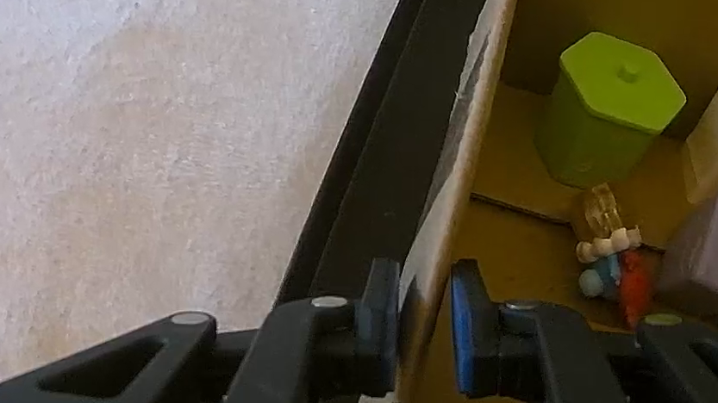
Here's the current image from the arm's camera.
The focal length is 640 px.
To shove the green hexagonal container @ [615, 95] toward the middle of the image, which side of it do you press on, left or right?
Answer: right
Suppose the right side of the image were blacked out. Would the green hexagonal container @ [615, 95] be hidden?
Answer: yes
